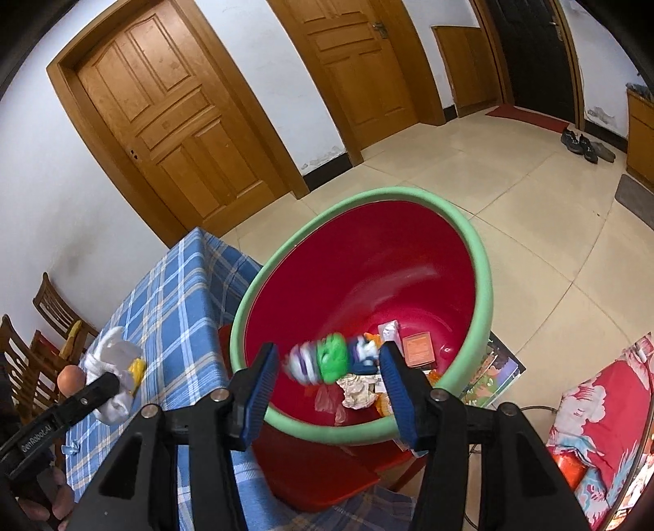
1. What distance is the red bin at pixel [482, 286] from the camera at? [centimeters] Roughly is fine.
14 centimetres
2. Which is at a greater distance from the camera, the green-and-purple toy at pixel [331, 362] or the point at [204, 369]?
the point at [204, 369]
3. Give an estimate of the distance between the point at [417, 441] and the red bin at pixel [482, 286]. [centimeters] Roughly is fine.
12 centimetres
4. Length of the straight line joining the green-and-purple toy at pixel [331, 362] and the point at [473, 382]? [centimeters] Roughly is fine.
33 centimetres
